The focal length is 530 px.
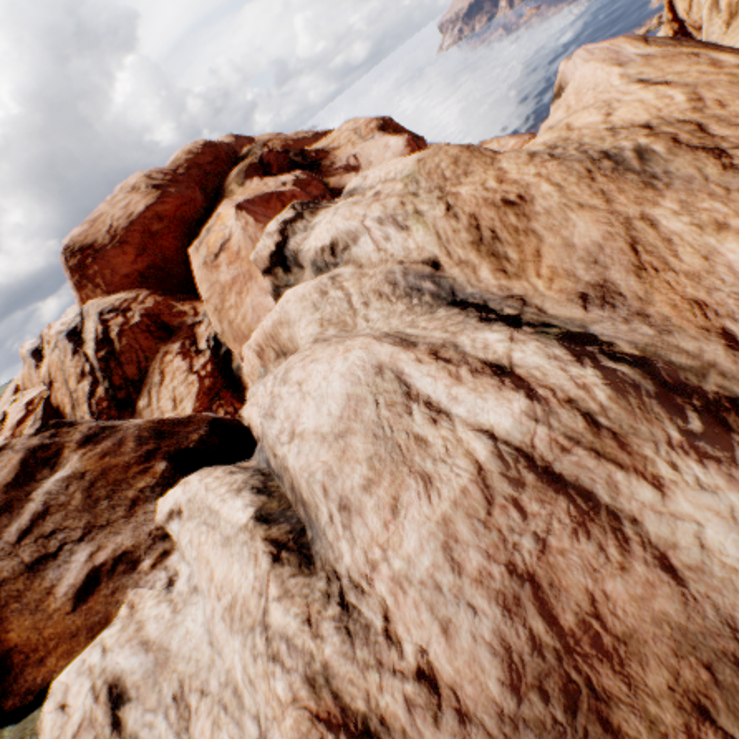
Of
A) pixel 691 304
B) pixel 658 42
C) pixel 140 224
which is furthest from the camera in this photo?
pixel 140 224

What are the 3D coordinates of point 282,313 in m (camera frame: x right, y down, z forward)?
(-0.93, -0.60, 5.63)

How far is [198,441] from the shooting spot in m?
5.67

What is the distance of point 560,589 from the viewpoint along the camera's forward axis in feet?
8.54

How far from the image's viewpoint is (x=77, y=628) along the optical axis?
14.4 feet

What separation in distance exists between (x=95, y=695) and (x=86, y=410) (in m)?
39.0

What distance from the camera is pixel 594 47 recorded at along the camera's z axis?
5.80m

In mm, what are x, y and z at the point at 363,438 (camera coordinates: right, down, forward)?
(-37, 422, 3299)

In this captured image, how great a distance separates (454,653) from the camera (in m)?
2.64

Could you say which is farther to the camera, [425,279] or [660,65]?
[660,65]

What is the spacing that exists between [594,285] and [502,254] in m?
0.79

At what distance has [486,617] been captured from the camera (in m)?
2.65

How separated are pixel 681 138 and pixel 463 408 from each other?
2.96 meters

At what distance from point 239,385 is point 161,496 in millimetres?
32474

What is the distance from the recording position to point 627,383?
2.97 meters

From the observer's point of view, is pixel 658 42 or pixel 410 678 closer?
pixel 410 678

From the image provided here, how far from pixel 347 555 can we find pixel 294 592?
39cm

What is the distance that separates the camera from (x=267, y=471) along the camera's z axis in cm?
435

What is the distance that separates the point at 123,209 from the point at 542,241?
4409cm

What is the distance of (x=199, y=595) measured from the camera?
3.94 metres

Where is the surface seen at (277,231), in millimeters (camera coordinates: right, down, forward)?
(-1180, -1781, 6770)

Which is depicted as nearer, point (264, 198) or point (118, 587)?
point (118, 587)

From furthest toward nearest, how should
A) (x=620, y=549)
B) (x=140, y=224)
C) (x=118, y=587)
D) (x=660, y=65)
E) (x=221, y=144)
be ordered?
(x=221, y=144) > (x=140, y=224) > (x=660, y=65) > (x=118, y=587) > (x=620, y=549)
